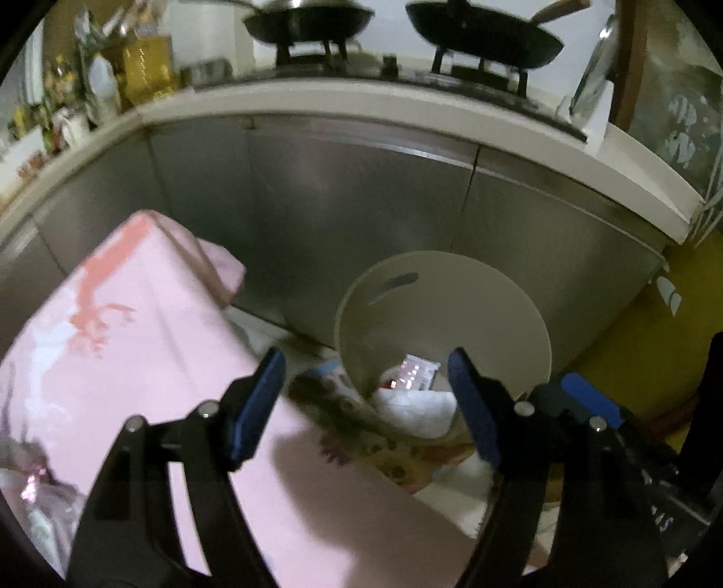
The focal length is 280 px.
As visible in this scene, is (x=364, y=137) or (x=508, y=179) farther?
(x=364, y=137)

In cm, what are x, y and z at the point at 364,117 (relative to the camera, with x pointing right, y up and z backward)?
(-0.2, 22.4, -32.2)

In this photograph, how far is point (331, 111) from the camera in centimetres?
32.3

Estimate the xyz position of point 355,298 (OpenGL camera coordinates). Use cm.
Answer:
(-1.1, -1.2, -28.0)

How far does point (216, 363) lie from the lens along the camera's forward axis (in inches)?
6.73

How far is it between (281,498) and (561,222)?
0.434 m

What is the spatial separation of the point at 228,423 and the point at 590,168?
406 millimetres

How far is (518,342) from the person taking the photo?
0.901ft

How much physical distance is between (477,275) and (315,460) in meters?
0.262

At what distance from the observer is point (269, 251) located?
606 millimetres

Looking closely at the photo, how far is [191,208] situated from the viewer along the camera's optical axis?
1.981ft

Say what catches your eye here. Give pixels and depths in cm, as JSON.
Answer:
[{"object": "worktop", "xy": [362, 100], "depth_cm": 29.9}, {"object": "pink cloth", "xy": [136, 362], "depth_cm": 16.4}, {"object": "cream bin", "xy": [452, 290], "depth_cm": 33.4}, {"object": "pink-and-silver wrapper", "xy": [418, 371], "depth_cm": 41.0}, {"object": "steel cabinet fronts", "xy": [362, 204], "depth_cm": 42.9}, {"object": "crumpled white tissue", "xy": [416, 410], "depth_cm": 37.3}]

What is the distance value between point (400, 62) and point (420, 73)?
1.180 ft

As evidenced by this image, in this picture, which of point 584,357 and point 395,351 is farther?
point 584,357

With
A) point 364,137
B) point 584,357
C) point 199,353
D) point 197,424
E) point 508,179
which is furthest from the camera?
point 584,357

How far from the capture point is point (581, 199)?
27.9 centimetres

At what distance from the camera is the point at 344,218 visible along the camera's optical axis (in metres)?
0.464

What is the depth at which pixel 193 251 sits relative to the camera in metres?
0.348
